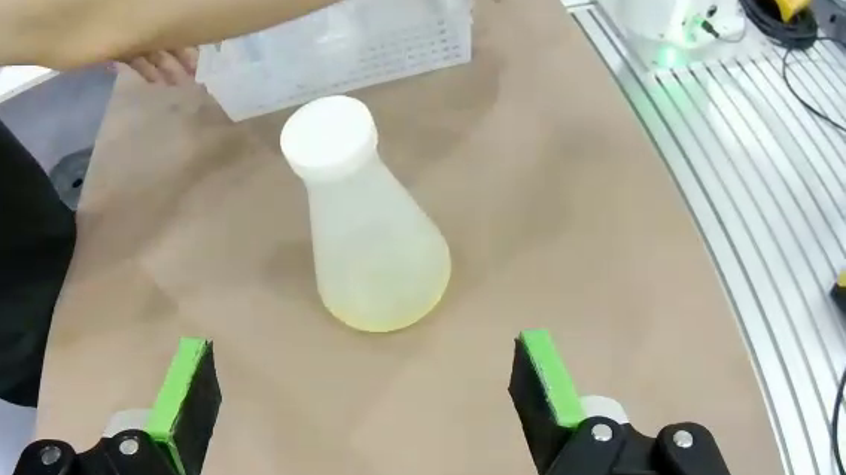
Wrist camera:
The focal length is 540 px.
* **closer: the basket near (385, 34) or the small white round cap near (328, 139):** small white round cap
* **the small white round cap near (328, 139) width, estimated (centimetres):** 5
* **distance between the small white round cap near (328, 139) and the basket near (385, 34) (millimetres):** 258
